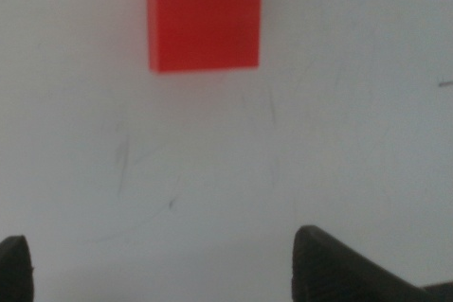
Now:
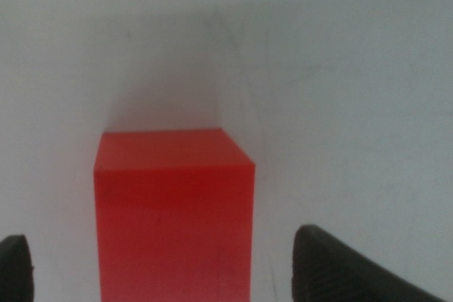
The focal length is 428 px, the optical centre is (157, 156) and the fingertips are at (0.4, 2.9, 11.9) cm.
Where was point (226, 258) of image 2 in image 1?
[242, 29]
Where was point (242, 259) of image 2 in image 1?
[252, 30]
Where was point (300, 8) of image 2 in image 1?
out of view
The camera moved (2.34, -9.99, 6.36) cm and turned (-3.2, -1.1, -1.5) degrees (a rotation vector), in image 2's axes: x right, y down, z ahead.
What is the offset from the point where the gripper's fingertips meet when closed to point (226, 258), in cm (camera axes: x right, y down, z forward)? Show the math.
In image 1: (242, 29)
Lens distortion: small
Without the rotation = (242, 29) rotated by (3.2, 1.1, 1.5) degrees = (256, 4)
Parallax in y = 4 - 258 = -254 px
Pixels from centre = 4 - 156 = -152 px
Depth = (focal length × move down - pixels from centre × move ahead) / parallax = (428 × (-9.99) - (-152) × 6.36) / (-254) = (-4275.72 - (-966.72)) / (-254) = -3309 / (-254) = 13.0 cm
Right of the camera = (x - centre x) × depth / focal length = (226 - 157) × 13.0 / 428 = 2.1 cm
Down from the camera = (y - centre y) × depth / focal length = (258 - 156) × 13.0 / 428 = 3.1 cm
From the fingertips = (right, down, depth) - fingertips = (2.1, 3.1, 13.0) - (0.4, 2.9, 11.9) = (1.7, 0.2, 1.1) cm
Between the fingers? maybe
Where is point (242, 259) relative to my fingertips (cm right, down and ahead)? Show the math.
In image 1: (252, 30)
Lens distortion: small
Without the rotation = (252, 30) rotated by (3.2, 1.1, 1.5) degrees = (266, 6)
Parallax in y = 6 - 259 = -253 px
Pixels from centre = 6 - 156 = -150 px
Depth = (focal length × move down - pixels from centre × move ahead) / parallax = (428 × (-9.99) - (-150) × 6.36) / (-253) = (-4275.72 - (-954)) / (-253) = -3321.72 / (-253) = 13.1 cm
Right of the camera = (x - centre x) × depth / focal length = (242 - 157) × 13.1 / 428 = 2.6 cm
Down from the camera = (y - centre y) × depth / focal length = (259 - 156) × 13.1 / 428 = 3.2 cm
From the fingertips = (right, down, depth) - fingertips = (2.6, 3.2, 13.1) - (0.4, 2.9, 11.9) = (2.2, 0.3, 1.2) cm
Between the fingers? maybe
